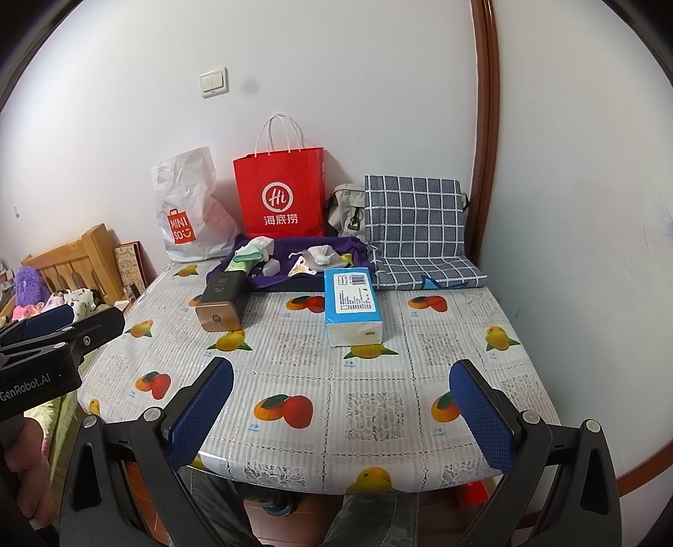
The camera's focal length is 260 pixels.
From the camera, the surface at (438, 210) is more distant than the surface at (552, 217) by 19.8cm.
Measured from the camera, the surface at (257, 481) is 24.9cm away.
From the viewpoint of this photo, the surface at (393, 250) is 64.0cm away.
